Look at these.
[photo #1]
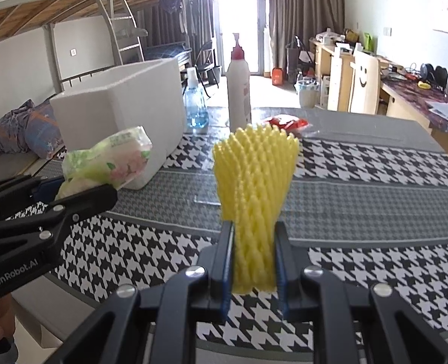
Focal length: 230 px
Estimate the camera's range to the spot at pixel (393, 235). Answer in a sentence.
That's 0.218 m.
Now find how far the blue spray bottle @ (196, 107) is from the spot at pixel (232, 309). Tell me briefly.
Around 0.389 m, point to point.
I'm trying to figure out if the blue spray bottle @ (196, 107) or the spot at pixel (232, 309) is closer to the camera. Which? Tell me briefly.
The spot at pixel (232, 309), I think.
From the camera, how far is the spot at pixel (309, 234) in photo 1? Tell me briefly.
Estimated at 0.245 m.
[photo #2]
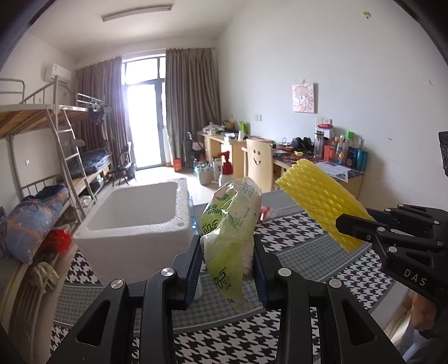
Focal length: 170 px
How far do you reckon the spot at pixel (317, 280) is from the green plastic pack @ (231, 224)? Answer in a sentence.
I'd say 0.291 m.
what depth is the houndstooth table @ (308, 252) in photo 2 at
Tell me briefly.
0.348 m, roughly.
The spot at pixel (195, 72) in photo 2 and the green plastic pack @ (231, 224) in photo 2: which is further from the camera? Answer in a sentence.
The spot at pixel (195, 72) in photo 2 is the farther one.
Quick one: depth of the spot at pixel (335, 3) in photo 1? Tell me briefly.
Around 2.416 m.
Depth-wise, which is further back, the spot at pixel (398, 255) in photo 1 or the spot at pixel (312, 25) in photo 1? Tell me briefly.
The spot at pixel (312, 25) in photo 1, by depth.
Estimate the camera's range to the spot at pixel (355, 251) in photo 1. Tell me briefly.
Maybe 0.215 m.
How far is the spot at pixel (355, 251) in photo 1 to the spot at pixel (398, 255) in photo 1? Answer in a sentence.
They're about 0.056 m apart.
